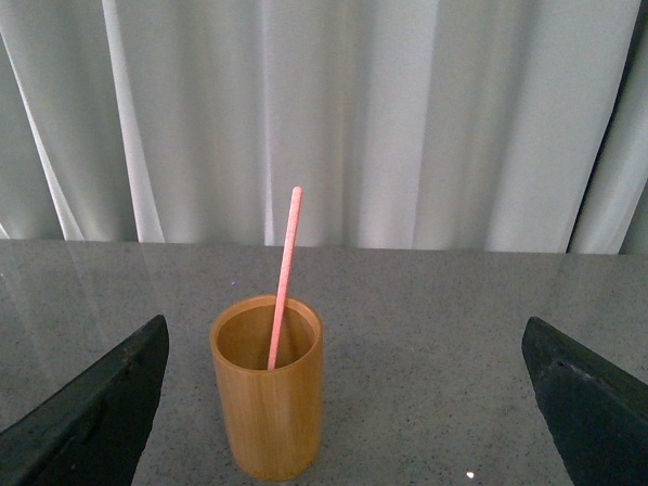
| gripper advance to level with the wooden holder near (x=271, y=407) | 0.121m |
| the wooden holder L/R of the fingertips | Left |
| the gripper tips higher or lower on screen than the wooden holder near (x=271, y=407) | Higher |
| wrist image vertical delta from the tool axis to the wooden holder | Down by 0.185m |
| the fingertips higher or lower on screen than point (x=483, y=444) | Higher |
